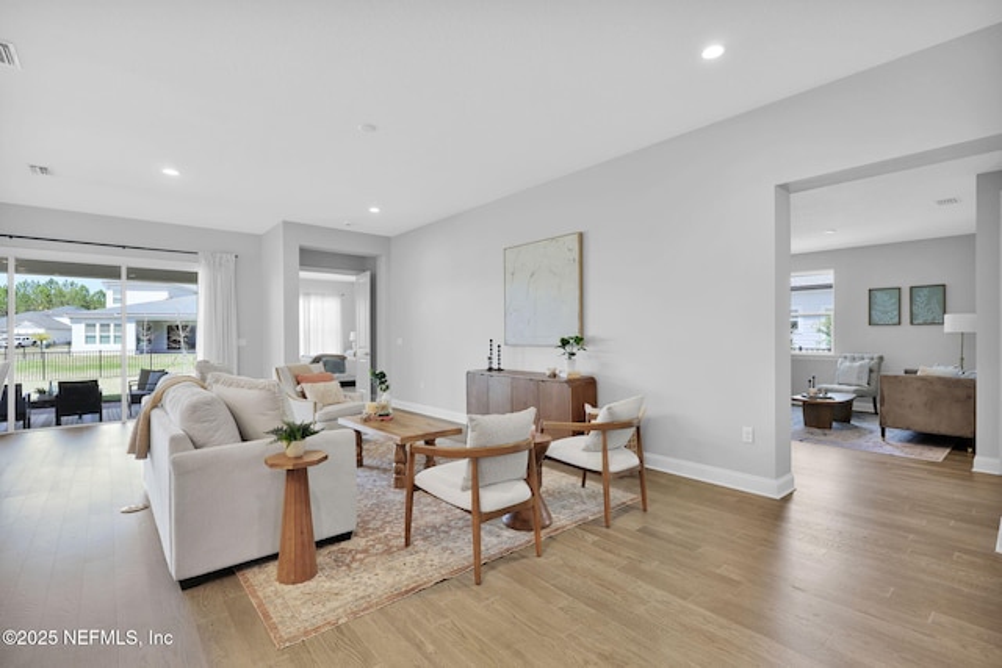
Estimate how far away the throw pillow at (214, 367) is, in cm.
490.0
